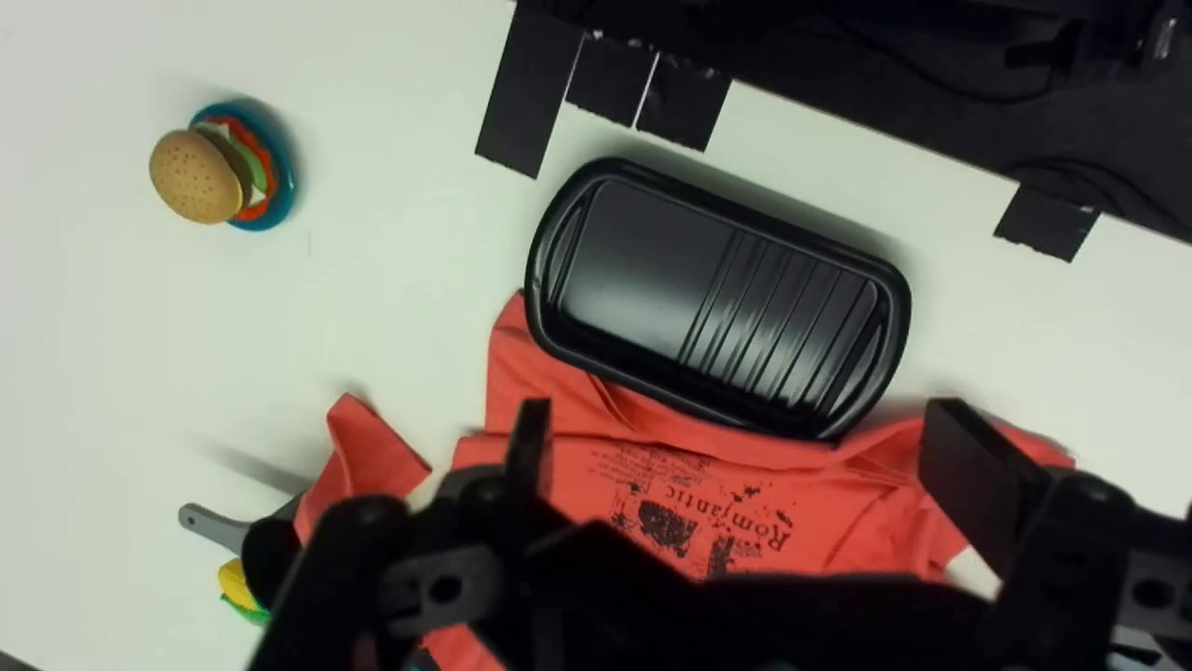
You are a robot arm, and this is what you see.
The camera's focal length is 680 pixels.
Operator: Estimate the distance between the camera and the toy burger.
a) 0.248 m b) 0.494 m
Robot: b
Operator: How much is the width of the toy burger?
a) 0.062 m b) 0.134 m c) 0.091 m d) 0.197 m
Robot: c
